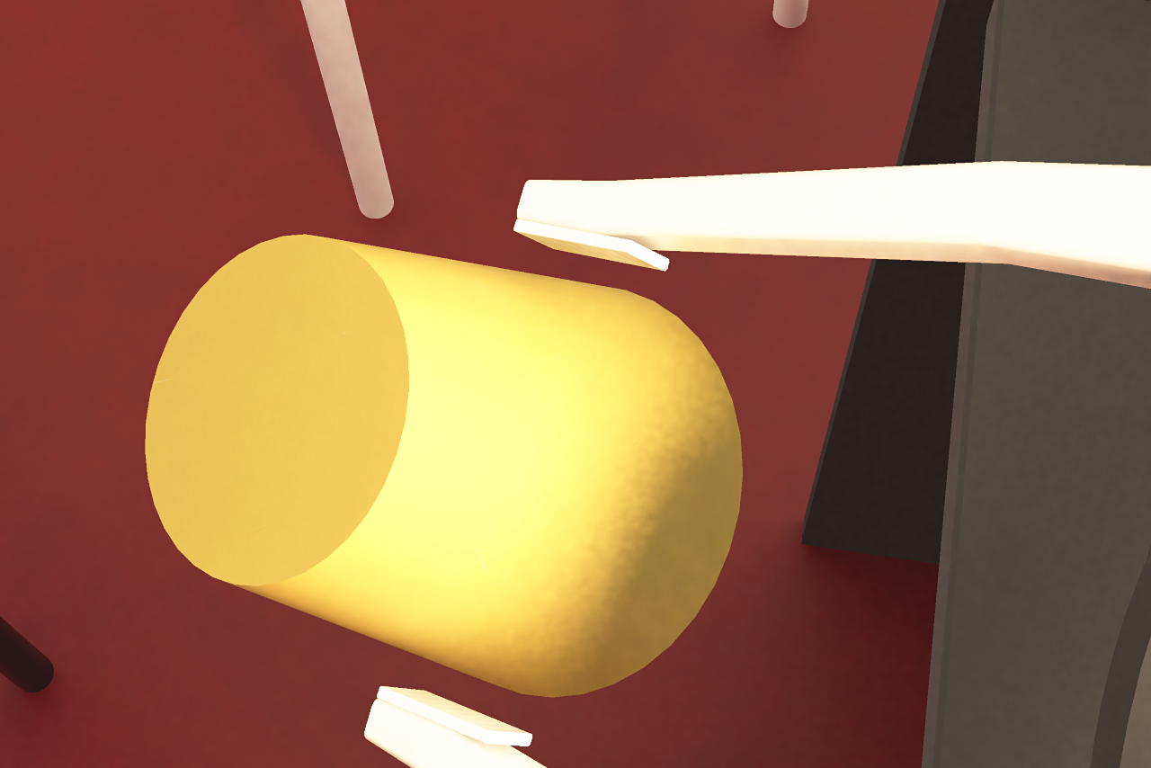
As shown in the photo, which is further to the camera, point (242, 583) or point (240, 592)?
point (240, 592)

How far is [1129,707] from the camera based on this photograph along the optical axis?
0.19 meters

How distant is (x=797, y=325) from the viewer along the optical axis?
4.488ft

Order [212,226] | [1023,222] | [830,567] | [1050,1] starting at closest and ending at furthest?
[1023,222] → [1050,1] → [830,567] → [212,226]

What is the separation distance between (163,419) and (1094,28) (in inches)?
16.41

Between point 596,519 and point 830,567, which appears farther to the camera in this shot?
point 830,567

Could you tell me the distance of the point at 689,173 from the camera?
142.6cm

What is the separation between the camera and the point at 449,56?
1.48m

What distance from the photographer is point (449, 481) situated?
0.853 feet

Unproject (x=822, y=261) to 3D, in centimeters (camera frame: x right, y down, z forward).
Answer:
(19.2, -9.6, 139.0)

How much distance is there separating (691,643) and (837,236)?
40.71 inches

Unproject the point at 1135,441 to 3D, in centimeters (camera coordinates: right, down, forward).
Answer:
(16.9, 1.7, 53.8)

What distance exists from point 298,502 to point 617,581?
0.06 metres

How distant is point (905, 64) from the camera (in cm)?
146.1

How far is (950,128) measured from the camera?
777 millimetres

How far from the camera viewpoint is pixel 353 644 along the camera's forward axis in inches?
50.24

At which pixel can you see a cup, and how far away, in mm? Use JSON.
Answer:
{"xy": [449, 458], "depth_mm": 259}

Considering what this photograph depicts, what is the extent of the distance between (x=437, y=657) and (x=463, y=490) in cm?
4.9
